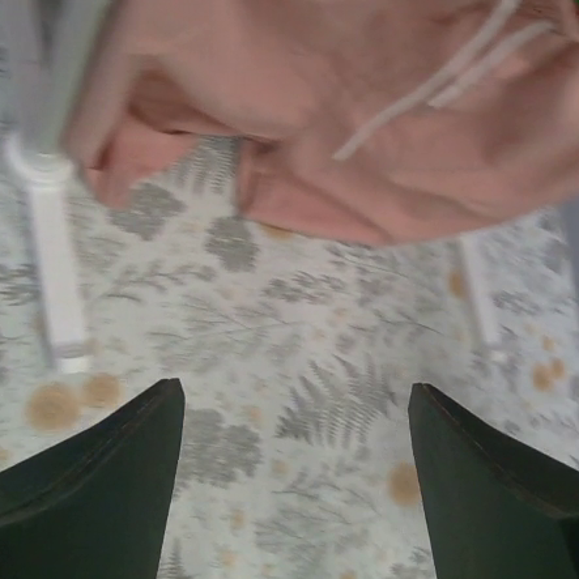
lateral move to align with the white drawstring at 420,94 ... Right by 3.3in
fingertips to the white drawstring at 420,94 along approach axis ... 11.7in
